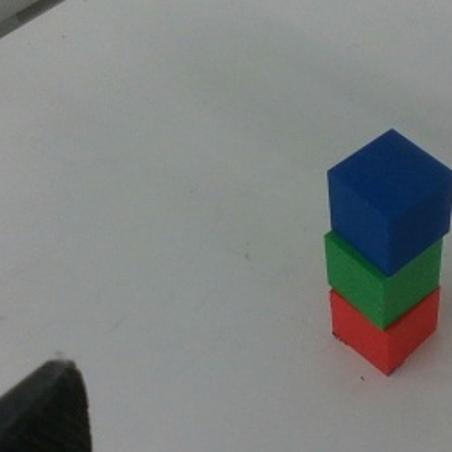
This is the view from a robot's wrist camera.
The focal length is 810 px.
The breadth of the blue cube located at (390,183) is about 6.9 centimetres.
